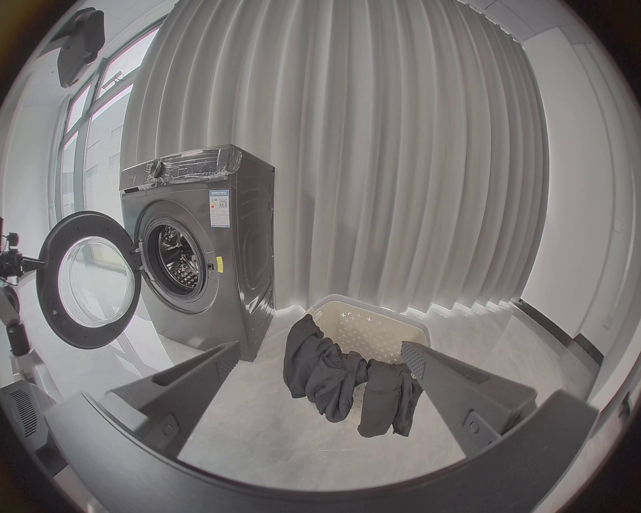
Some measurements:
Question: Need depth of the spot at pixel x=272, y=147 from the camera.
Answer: About 30.7 inches

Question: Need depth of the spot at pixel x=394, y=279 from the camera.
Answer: About 39.7 inches

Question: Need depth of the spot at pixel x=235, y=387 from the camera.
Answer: About 21.2 inches

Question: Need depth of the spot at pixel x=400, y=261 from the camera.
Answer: About 38.7 inches

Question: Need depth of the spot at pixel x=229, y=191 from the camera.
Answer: About 17.0 inches

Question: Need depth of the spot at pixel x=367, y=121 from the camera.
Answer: About 27.5 inches

